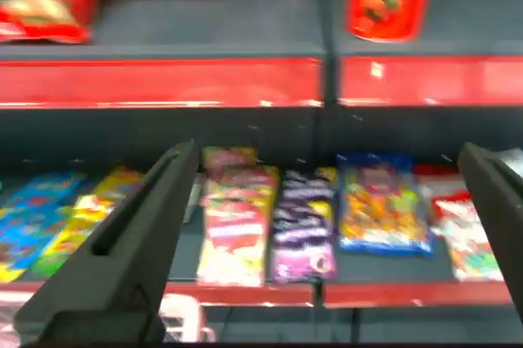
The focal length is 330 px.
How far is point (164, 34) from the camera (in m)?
0.308
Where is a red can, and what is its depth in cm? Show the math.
Location: (389, 6)
Opposite edges: (350, 9), (424, 9)
Size in pixels = 424 - 350 = 74 px
Real size: about 6.3 cm
Depth = focal length * real size / size in pixels = 330 * 6.3 / 74 = 28.1 cm
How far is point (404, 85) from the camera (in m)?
0.279
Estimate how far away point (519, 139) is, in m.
0.728
